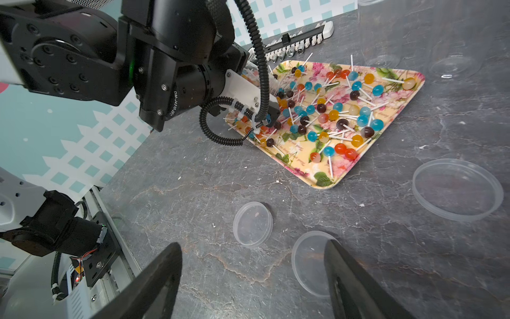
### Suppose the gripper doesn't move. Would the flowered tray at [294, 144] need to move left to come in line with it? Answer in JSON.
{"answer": true}

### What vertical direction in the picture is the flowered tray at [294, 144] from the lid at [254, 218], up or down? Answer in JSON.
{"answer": "up"}

